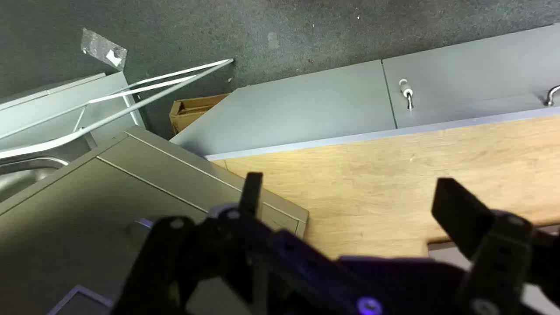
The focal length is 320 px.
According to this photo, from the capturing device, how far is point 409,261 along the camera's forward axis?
9.4 centimetres

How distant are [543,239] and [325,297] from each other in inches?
3.65

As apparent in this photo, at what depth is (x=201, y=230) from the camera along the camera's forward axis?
0.115 m

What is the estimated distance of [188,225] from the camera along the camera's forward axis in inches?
4.21

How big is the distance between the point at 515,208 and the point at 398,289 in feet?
1.694

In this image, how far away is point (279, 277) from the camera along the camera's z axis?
8.6cm

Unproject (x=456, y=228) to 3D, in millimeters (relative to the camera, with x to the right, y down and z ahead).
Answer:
(75, 30, 138)

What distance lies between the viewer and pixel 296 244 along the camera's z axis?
9.2 centimetres

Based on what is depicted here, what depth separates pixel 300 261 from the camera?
0.279 feet

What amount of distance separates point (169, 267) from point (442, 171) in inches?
18.70

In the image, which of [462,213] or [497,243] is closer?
[497,243]

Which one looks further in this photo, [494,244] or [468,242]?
[468,242]

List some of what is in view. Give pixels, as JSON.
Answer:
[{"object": "white rail", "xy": [109, 114]}, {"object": "sink", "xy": [32, 170]}]

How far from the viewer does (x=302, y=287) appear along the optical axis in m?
0.078

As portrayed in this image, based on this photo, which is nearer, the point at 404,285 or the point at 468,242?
the point at 404,285

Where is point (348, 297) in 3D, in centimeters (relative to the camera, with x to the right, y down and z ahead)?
(1.4, 3.0, 7.0)

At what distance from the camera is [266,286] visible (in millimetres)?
99
